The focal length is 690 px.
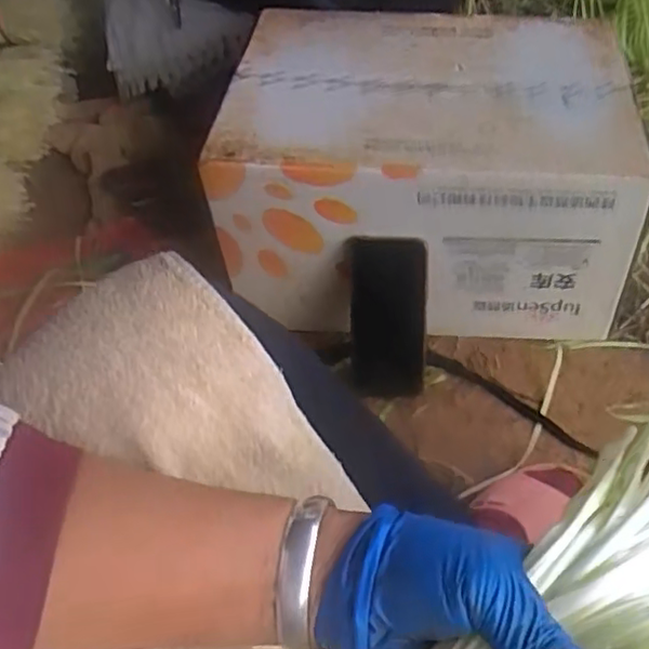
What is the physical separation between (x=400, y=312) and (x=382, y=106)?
220 mm

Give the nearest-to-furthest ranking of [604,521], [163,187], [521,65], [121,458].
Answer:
[604,521], [121,458], [521,65], [163,187]

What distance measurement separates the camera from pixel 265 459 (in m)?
0.33

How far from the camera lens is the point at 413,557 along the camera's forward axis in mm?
239

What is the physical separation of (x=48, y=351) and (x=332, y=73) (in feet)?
1.81

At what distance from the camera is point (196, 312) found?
314 millimetres

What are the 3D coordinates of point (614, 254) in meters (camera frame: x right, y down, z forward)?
(0.303, -0.073, 0.685)

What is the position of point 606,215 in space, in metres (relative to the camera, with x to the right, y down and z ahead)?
(0.276, -0.107, 0.647)

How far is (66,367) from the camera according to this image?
1.016ft

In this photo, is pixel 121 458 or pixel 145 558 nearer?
pixel 145 558

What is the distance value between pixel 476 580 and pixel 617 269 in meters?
0.56

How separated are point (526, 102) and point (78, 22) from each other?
0.79 meters

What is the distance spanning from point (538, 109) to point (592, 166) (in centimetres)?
12.3

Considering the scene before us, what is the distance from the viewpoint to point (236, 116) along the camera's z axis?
730mm

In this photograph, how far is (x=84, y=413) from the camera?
0.30 m

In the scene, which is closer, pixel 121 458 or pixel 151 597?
pixel 151 597

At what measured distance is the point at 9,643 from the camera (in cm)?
27.0

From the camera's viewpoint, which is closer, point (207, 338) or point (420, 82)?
point (207, 338)

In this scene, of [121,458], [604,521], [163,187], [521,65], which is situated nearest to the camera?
[604,521]

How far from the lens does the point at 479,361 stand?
31.27 inches

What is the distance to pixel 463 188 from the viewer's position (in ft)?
2.15

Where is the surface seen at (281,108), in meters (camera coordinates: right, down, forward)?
(-0.040, -0.225, 0.750)

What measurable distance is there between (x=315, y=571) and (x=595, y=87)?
25.34 inches
